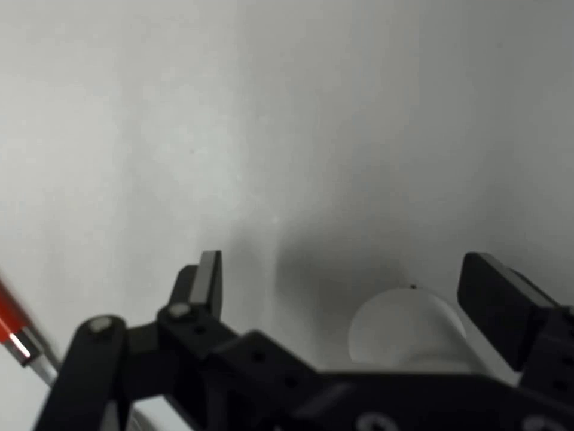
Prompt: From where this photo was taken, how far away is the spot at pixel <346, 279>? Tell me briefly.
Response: The distance from the camera to the spot at pixel <346, 279> is 18.6 cm.

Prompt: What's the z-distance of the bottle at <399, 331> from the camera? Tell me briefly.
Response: The camera sees the bottle at <399, 331> at a depth of 17.6 cm.

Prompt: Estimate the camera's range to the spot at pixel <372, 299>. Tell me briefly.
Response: The spot at pixel <372, 299> appears at a camera distance of 18.6 cm.

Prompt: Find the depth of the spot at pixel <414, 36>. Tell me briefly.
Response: Seen from the camera, the spot at pixel <414, 36> lies at a depth of 17.7 cm.

